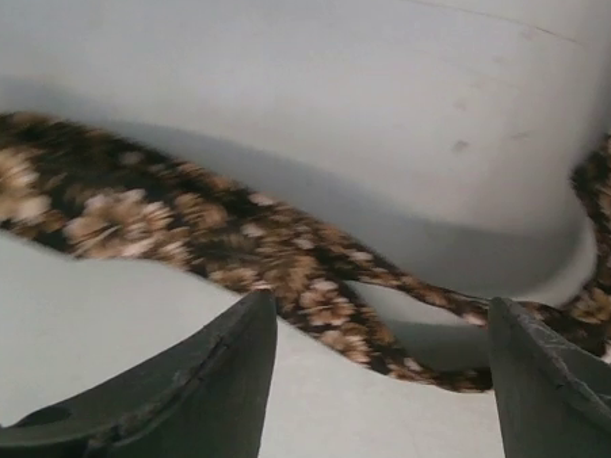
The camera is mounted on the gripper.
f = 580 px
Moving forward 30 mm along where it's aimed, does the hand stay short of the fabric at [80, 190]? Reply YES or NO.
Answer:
YES
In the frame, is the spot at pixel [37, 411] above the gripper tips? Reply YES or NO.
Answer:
NO
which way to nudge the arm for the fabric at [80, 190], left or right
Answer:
left
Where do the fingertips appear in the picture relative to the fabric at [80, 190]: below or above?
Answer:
below
